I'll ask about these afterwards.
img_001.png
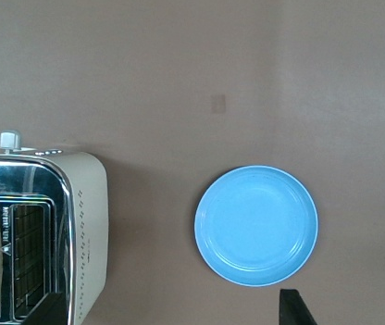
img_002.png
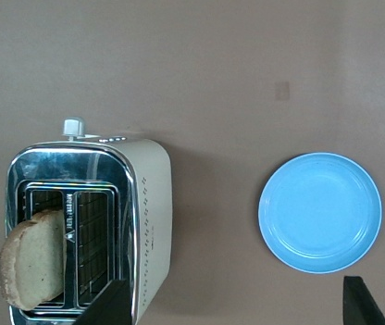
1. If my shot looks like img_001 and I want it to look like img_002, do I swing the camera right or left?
left
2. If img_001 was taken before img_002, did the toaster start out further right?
no
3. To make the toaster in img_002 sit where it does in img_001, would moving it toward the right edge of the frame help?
no
